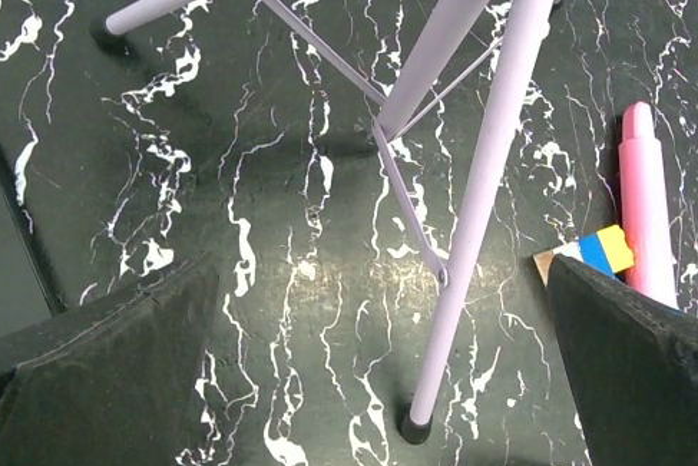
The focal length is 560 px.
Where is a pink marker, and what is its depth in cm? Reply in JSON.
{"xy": [647, 222], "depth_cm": 41.9}
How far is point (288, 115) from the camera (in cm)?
41.0
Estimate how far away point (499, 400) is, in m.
0.394
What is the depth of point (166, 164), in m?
0.382
